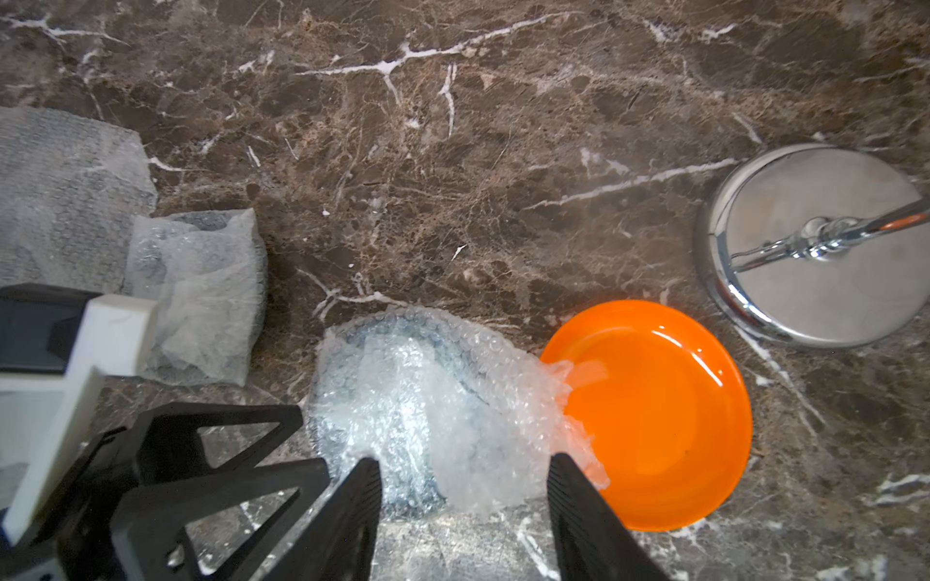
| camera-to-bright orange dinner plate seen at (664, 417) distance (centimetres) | 25 |
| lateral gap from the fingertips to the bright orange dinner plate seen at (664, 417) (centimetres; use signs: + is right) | +15 |
